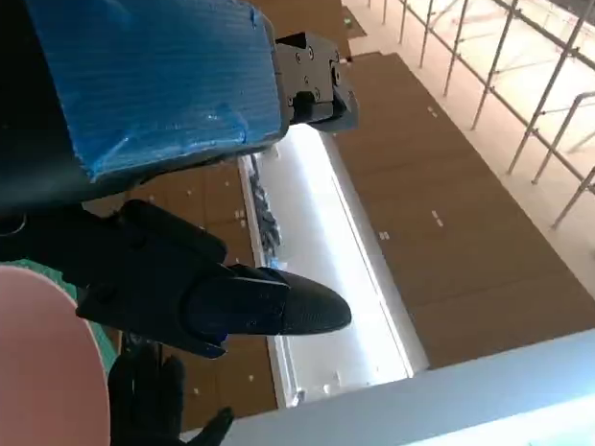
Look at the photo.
closer to viewer the surface at <266, 166> vs the surface at <482, 238> ... surface at <482, 238>
the surface at <300, 255> or the surface at <281, 164> in front ... surface at <300, 255>
farther from viewpoint the surface at <508, 82> vs the surface at <581, 30> ... surface at <508, 82>
the surface at <485, 133> camera range (meters) ... 2.9
3D distance between the surface at <581, 30> and the surface at <485, 133> (meters) ... 0.8
